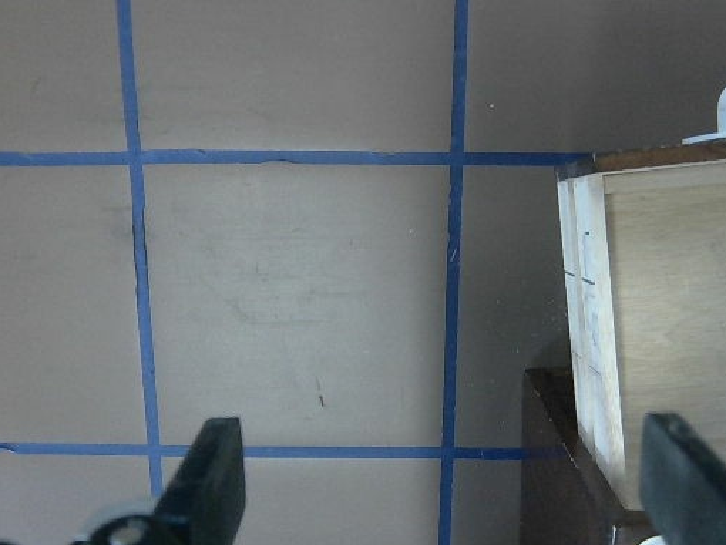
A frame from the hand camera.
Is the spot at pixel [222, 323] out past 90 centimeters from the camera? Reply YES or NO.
NO
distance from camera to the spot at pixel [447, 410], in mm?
Approx. 533 millimeters
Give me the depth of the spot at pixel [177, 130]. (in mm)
Approx. 495 millimeters
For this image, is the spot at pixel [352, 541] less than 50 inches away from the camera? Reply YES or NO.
YES
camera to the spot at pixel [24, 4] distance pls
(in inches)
Approx. 19 inches
